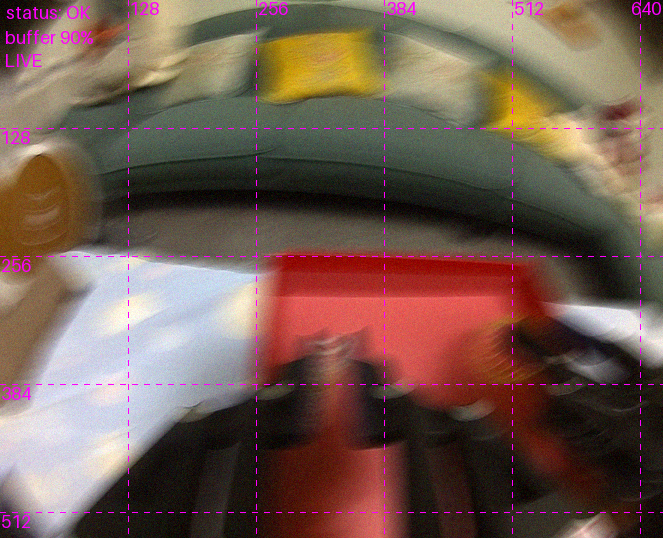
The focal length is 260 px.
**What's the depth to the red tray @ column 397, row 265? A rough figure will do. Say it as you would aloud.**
nineteen centimetres

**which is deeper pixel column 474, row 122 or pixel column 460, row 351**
pixel column 474, row 122

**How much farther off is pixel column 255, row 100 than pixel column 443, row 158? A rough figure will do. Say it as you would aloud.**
eleven centimetres

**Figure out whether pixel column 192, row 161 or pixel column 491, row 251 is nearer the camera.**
pixel column 192, row 161

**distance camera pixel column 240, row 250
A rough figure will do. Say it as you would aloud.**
seventy-nine centimetres

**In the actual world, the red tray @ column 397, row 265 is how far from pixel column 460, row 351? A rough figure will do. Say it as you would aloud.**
nine centimetres

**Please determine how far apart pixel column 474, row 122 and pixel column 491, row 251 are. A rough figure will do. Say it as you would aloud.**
fifty-four centimetres

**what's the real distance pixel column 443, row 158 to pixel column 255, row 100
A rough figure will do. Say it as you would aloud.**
sixty-five centimetres

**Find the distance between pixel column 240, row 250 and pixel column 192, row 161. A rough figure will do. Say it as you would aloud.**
thirty-two centimetres

